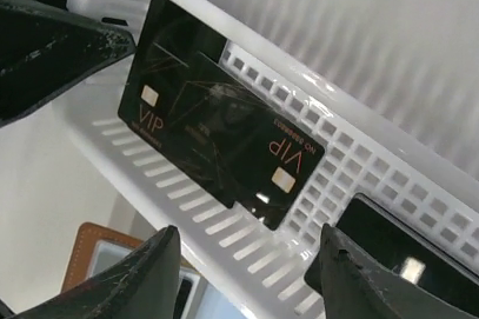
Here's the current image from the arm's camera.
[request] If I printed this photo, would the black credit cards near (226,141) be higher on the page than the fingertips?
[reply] yes
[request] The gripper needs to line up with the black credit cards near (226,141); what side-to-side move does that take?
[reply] 0.014 m left
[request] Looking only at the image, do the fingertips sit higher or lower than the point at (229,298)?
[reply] higher
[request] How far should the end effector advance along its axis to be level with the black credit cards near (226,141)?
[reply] about 0.083 m
